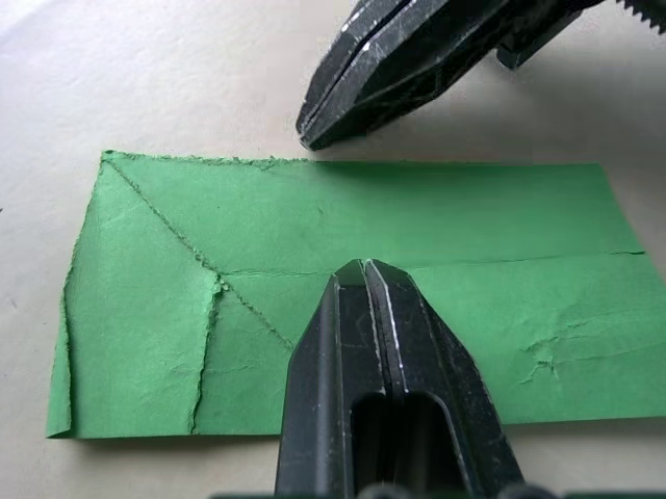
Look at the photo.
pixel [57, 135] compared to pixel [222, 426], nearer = Pixel [222, 426]
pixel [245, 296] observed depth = 9.5 centimeters
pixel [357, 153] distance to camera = 12.3 centimeters
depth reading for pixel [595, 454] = 9.1 centimeters
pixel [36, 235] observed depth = 10.0 centimeters
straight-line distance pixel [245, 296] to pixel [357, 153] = 5.6 centimeters
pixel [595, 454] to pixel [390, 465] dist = 6.1 centimeters
